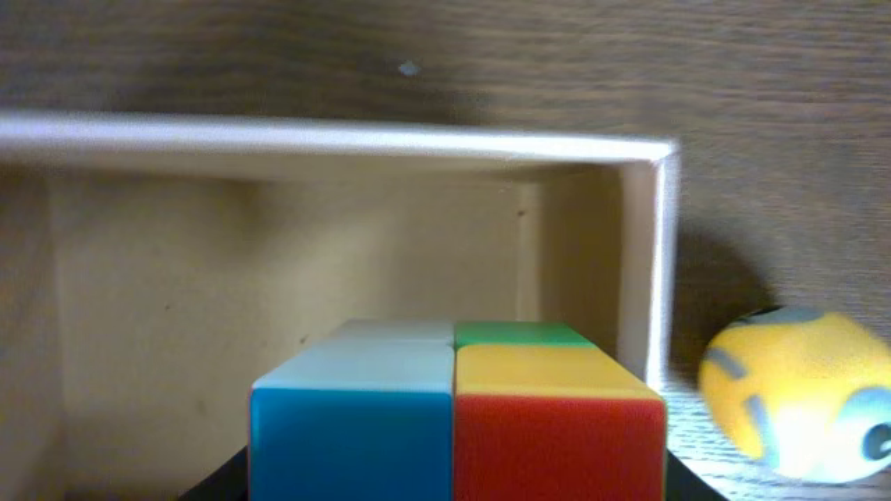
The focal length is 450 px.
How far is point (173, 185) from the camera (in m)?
0.173
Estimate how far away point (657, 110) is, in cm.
17.7
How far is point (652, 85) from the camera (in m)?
0.176
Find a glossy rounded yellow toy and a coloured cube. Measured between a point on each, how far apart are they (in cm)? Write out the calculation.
Glossy rounded yellow toy: at (797, 363), depth ≈ 13.9 cm
Coloured cube: at (558, 416), depth ≈ 5.9 cm
Difference across the image ≈ 9.6 cm
Depth difference = 13.9 - 5.9 = 8.0 cm
Total distance = √(difference across the image² + depth difference²) = √(9.6² + 8.0²) = 12.5 cm
